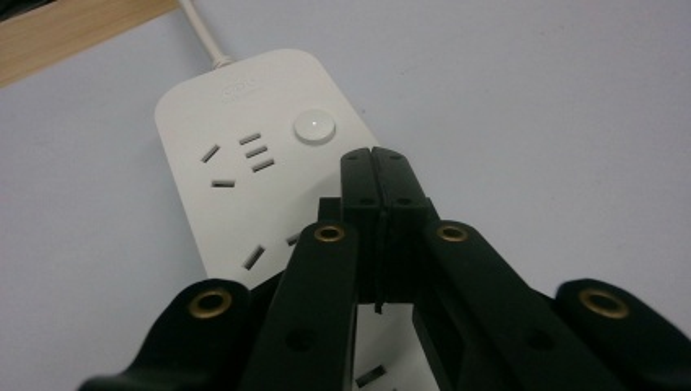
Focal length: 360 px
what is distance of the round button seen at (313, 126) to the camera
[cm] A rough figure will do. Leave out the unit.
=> 12
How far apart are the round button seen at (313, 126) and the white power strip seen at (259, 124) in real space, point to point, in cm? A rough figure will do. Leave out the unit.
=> 2
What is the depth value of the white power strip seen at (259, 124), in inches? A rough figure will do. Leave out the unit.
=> 5
